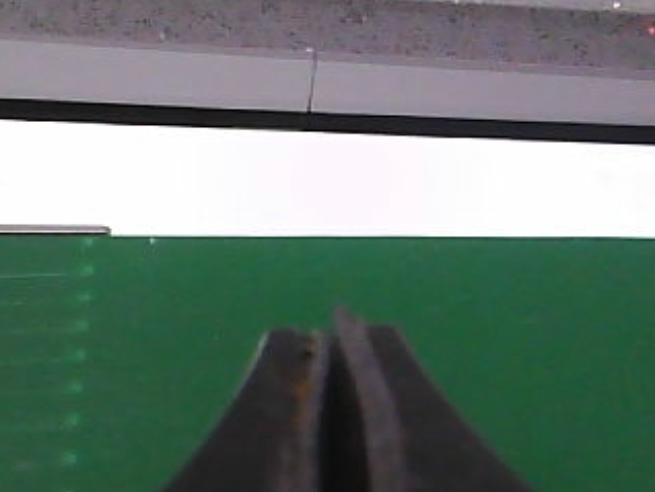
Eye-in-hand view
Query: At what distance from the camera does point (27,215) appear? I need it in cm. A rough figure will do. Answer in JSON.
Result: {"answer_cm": 53}
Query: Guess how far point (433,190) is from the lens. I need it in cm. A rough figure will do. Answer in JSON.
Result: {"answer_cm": 58}
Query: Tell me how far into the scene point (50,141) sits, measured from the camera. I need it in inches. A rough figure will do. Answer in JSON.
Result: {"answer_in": 23}
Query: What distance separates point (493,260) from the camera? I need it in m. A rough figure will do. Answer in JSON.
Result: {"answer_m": 0.43}
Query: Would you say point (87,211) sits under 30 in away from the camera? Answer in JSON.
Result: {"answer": true}
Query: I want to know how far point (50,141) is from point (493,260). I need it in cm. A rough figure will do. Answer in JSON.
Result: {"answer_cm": 28}
